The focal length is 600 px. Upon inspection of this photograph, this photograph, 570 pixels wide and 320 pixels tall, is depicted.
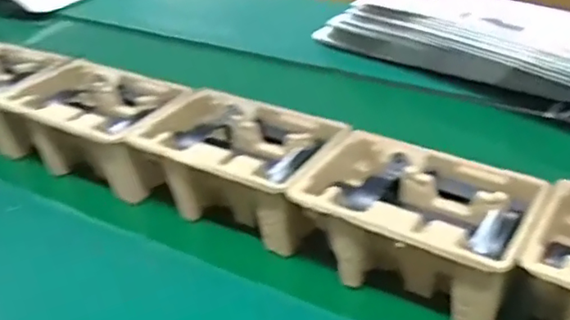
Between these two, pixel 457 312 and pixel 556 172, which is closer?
pixel 457 312

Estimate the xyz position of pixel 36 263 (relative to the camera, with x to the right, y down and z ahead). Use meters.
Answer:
(-0.297, 0.124, 0.748)

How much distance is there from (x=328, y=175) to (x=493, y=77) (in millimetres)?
444

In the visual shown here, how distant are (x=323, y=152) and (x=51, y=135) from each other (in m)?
0.38

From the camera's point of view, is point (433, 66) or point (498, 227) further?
point (433, 66)

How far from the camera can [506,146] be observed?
3.230ft

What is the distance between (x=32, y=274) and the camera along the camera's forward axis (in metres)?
0.74

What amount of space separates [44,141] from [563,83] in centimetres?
72.7

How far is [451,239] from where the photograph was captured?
529 millimetres

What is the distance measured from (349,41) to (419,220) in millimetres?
646

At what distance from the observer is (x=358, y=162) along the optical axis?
683 millimetres

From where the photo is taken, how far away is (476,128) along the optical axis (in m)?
1.01

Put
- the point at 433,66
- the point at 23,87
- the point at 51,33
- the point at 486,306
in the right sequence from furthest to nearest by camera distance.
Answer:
1. the point at 51,33
2. the point at 433,66
3. the point at 23,87
4. the point at 486,306

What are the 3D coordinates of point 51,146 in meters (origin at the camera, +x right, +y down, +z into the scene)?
(-0.307, -0.017, 0.825)

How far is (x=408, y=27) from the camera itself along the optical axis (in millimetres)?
1043

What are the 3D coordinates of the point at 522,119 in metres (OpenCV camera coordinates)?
(0.377, -0.065, 0.930)

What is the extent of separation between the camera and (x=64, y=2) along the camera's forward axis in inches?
56.91

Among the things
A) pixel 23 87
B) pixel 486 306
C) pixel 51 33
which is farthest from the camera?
pixel 51 33

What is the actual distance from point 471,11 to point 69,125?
0.67 metres

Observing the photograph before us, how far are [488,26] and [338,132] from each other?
42.0 cm

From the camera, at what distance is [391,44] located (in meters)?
1.08

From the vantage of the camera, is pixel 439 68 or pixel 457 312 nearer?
pixel 457 312

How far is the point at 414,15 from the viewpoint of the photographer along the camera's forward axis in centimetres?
103.8
